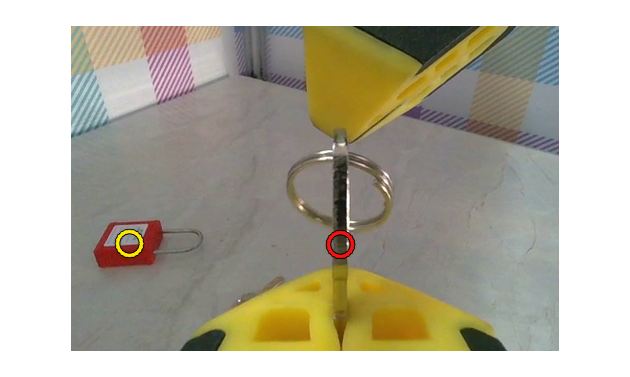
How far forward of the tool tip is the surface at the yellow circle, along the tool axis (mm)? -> The fingertips would draw level with the surface at the yellow circle after a forward move of 186mm.
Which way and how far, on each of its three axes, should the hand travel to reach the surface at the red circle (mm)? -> Your fingertips get to the surface at the red circle if you move the hand 0mm to the left, 26mm up and 13mm back.
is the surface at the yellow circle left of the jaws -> yes
